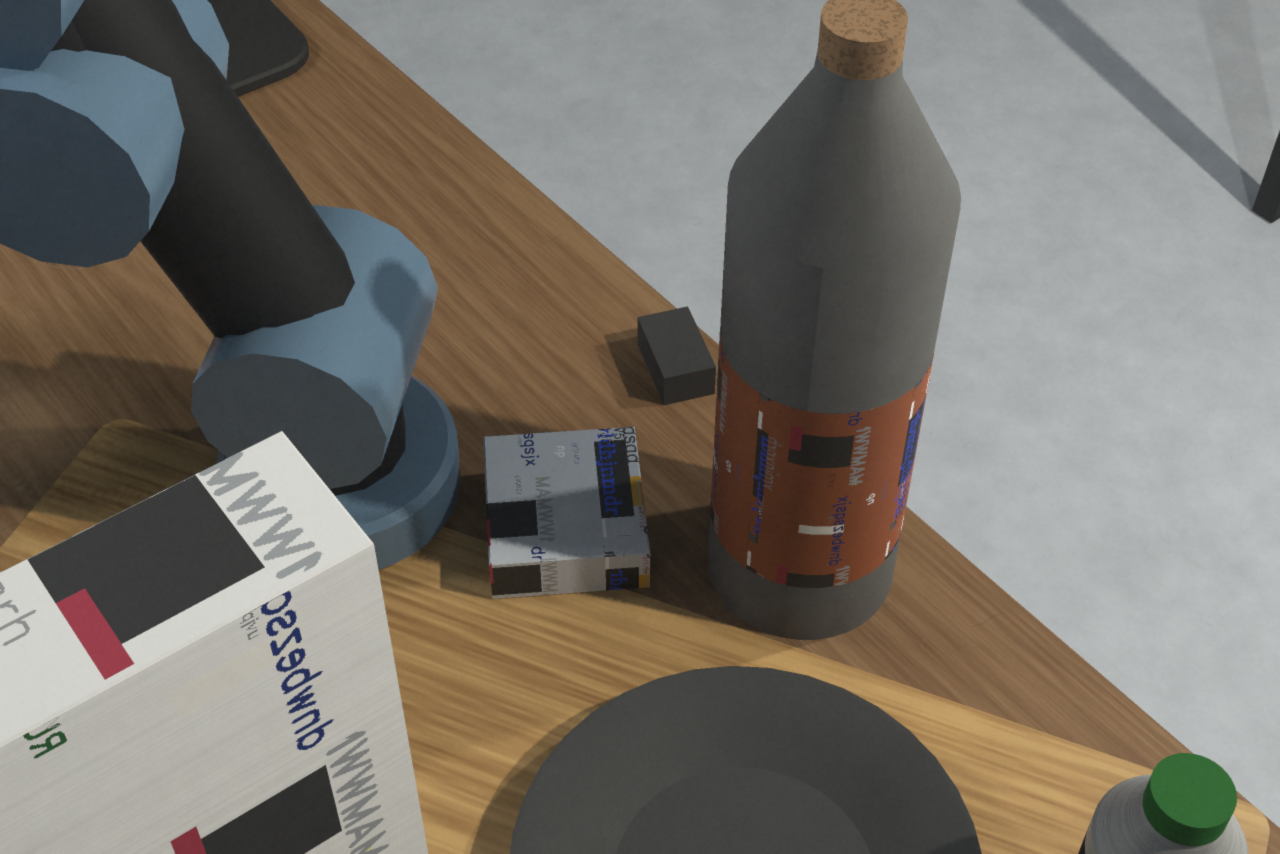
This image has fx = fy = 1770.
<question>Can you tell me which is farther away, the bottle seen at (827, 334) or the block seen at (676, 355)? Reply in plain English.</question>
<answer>Of the pair the bottle seen at (827, 334) and the block seen at (676, 355), the one farther out is the block.</answer>
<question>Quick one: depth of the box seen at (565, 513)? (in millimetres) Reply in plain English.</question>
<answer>The camera is separated from the box seen at (565, 513) by 829 millimetres.</answer>
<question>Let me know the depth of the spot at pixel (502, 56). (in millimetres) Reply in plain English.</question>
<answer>The distance between the lens and the spot at pixel (502, 56) is 2415 millimetres.</answer>
